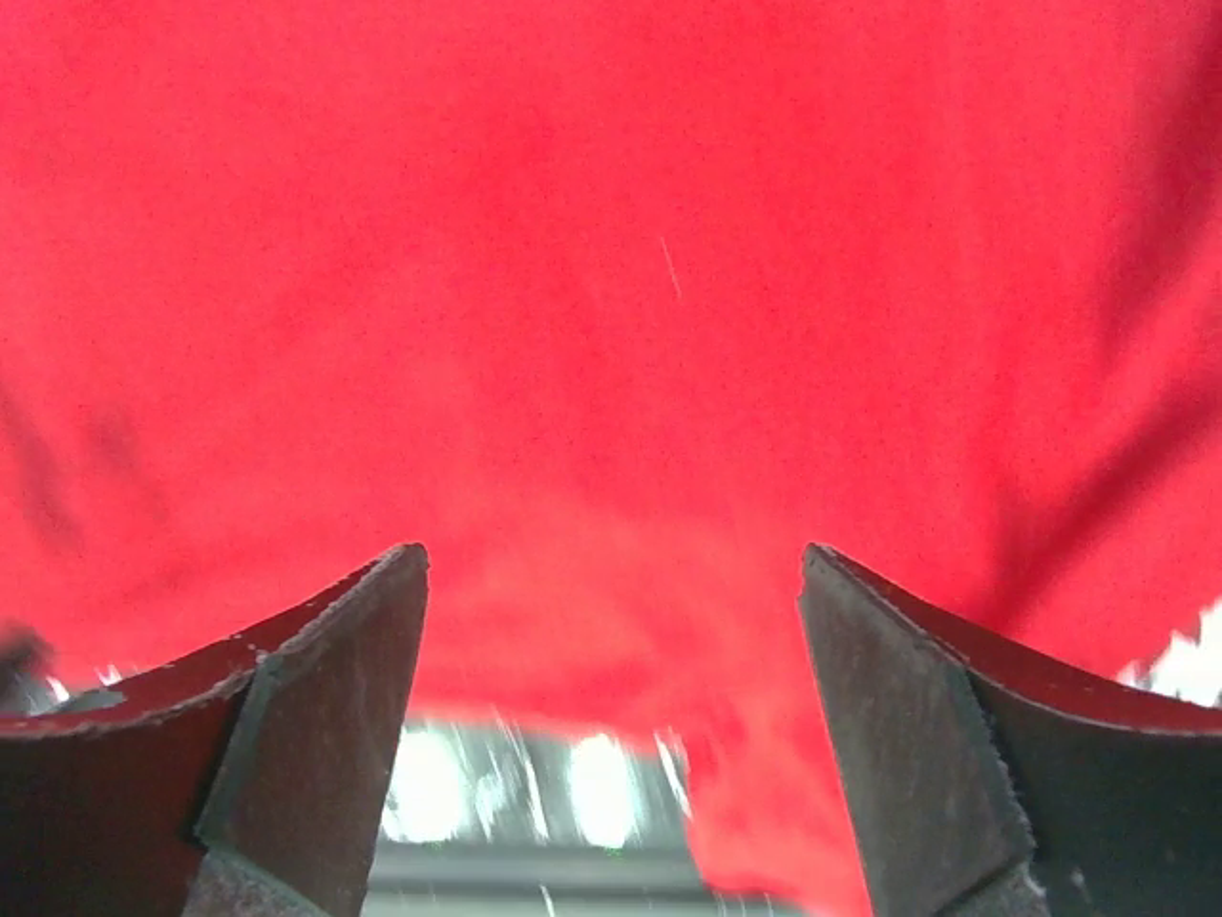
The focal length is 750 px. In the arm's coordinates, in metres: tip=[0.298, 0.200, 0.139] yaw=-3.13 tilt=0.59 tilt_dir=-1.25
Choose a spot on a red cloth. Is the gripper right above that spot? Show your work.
Red cloth: at (613, 304)
Where the gripper would land: (684, 412)
Gap right in the image: about -0.025 m
Gap up in the image: about 0.038 m
Image right, in the arm's axes = (cos(yaw), sin(yaw)) = (cos(-3.13), sin(-3.13)) = (-1.000, -0.012)
Image up, in the arm's axes = (-sin(yaw), cos(yaw)) = (0.012, -1.000)
Move = gap right * image right + gap up * image up = -0.025 * (-1.000, -0.012) + 0.038 * (0.012, -1.000) = (0.025, -0.038) m
New position = tip + move = (0.298, 0.200) + (0.025, -0.038) = (0.323, 0.162) m
Distance to move = sqrt(0.025^2 + (-0.038)^2) = 0.045 m
Lined up (within 0.02 m)? 0.045 >= 0.02, so no
